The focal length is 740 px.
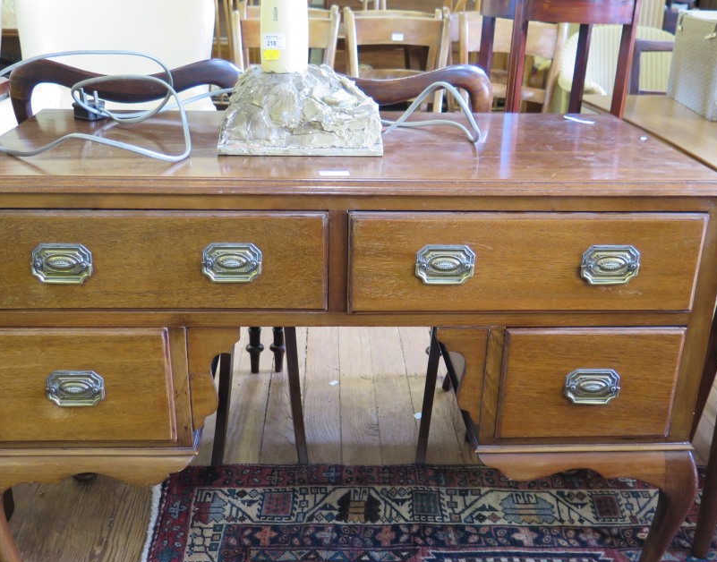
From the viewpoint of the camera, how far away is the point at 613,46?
264 centimetres

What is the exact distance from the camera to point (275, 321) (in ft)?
3.11

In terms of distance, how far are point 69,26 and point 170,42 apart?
0.23 metres

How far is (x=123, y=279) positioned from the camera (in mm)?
906

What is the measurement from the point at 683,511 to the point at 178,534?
835 mm

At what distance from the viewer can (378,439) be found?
5.32 ft

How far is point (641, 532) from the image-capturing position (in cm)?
137

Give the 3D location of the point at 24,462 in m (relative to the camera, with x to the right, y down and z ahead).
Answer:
(-0.45, 0.24, 0.99)

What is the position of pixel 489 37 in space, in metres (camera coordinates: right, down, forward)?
(0.28, -0.52, 1.60)

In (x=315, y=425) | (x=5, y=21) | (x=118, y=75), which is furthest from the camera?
(x=5, y=21)

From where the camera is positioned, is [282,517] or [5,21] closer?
[282,517]

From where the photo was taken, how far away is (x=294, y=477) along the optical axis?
58.2 inches

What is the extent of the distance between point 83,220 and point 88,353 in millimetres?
177

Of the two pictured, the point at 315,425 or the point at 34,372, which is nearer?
the point at 34,372

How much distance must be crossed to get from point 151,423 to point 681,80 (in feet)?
4.20

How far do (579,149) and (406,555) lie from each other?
2.41 feet

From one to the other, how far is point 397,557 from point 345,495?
189 mm

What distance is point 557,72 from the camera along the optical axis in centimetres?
243

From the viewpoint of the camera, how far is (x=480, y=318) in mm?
966

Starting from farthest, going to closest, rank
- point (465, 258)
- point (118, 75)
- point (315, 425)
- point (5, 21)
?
point (5, 21), point (315, 425), point (118, 75), point (465, 258)

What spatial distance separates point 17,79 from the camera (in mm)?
1156

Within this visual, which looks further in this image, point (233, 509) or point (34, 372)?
point (233, 509)

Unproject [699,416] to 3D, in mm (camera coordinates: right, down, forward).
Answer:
(697, 278, 1537)
